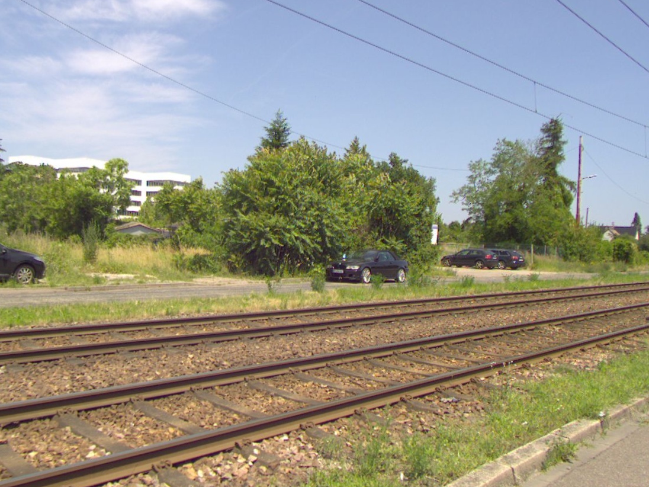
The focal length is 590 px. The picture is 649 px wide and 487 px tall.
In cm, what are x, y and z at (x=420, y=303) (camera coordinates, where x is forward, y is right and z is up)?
(1589, 242, -150)

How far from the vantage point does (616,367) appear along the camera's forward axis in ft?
26.6

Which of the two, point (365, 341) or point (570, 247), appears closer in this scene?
point (365, 341)

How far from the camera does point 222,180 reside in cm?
2324

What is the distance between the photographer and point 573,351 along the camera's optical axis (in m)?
9.51

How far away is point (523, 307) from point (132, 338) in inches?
444

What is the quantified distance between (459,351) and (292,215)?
14.9 m

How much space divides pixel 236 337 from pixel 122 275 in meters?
12.1

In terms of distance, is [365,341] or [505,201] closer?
[365,341]

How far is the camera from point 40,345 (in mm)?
7404

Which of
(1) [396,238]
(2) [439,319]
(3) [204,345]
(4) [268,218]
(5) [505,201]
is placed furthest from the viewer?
(5) [505,201]

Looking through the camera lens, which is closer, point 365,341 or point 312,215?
point 365,341

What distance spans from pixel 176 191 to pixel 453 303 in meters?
28.4

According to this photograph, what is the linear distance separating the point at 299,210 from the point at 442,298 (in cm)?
801

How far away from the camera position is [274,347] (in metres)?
8.06

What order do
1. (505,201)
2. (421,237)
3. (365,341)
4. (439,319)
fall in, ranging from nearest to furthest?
(365,341)
(439,319)
(421,237)
(505,201)

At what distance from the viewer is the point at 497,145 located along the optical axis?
75.2 meters

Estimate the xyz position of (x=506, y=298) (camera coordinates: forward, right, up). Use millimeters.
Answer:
(18201, 5196, -1551)

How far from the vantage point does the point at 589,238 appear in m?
54.1

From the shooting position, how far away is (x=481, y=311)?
47.1ft

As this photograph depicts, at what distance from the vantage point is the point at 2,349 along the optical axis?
7107mm

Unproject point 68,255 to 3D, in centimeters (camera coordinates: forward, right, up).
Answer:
(2259, -1035, -46)

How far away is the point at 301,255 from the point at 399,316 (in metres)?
12.4
